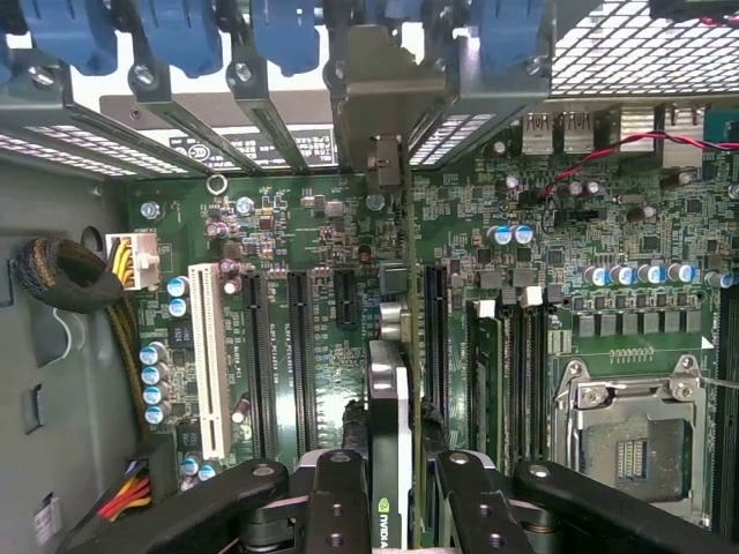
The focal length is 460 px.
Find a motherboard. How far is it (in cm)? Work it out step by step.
Position in the image: (570, 305)
Edges: (139, 306), (719, 339)
Size in the image = √((719 − 139)² + (339 − 306)²) = 581 px
Physical size ≈ 27.5 cm
Depth = focal length × physical size ÷ size in the image = 460 × 27.5 ÷ 581 = 21.8 cm
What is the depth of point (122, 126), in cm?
11.6
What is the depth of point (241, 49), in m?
0.091
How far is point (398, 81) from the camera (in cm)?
9.5
